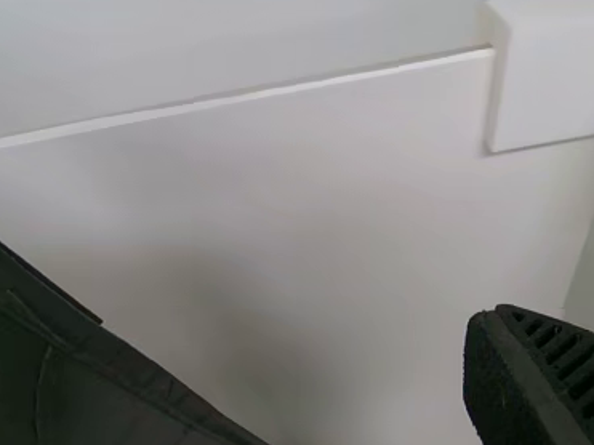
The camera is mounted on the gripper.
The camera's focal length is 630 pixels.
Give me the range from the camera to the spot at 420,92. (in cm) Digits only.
27.9
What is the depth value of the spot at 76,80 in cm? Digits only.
41.8
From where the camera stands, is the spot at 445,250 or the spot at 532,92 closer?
spot at 532,92
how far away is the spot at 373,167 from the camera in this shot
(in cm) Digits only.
30.1
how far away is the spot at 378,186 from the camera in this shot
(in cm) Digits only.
30.8
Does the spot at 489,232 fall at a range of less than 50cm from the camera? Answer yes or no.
Yes.
